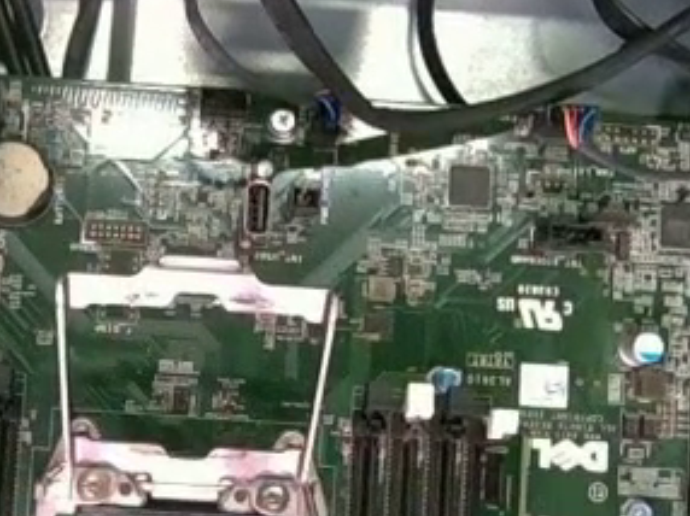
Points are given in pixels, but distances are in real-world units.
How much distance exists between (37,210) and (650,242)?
16.6 cm

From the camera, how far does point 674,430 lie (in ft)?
0.882

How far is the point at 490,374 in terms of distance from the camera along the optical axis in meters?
0.263

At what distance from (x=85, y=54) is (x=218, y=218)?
6.4cm

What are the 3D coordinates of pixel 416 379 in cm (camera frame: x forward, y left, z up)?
(25.9, -1.8, -3.3)

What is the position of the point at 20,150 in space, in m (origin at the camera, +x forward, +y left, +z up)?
(0.247, 0.085, 0.029)

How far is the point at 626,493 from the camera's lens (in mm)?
264

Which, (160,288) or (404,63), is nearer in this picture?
(160,288)

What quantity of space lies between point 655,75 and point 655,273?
0.200 ft

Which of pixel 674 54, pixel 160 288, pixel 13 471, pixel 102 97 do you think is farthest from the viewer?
pixel 674 54

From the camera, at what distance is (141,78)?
0.276 metres

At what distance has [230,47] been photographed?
0.921 ft

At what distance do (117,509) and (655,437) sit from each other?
0.144m

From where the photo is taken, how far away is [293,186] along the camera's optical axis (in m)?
0.258

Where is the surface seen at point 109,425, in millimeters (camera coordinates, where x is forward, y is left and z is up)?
(243, 62, -44)

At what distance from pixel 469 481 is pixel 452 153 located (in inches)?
3.49

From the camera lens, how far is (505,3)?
298 mm

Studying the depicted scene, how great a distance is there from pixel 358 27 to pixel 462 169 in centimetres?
5.4

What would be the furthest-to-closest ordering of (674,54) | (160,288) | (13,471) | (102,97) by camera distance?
(674,54) > (102,97) > (13,471) > (160,288)

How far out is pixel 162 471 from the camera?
236 mm

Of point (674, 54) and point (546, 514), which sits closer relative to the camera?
point (546, 514)

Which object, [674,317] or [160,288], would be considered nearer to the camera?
[160,288]

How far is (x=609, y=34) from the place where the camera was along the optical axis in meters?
0.301
